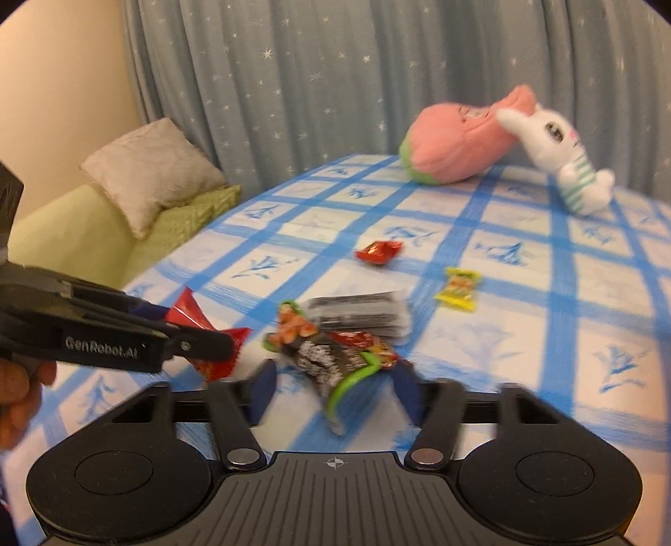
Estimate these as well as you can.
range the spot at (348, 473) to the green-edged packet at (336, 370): 9 cm.
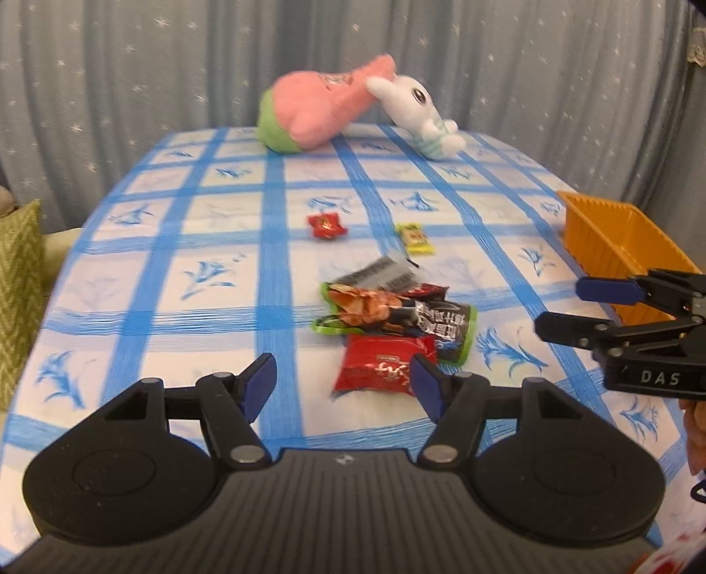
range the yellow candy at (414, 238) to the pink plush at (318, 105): 26 cm.
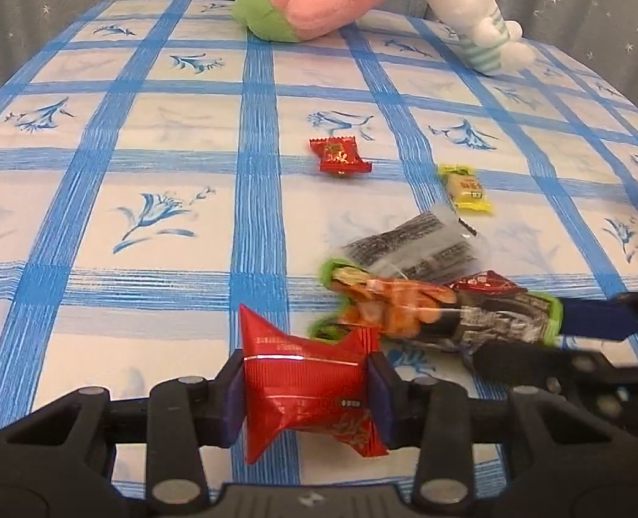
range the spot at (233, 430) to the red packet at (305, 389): 3 cm.
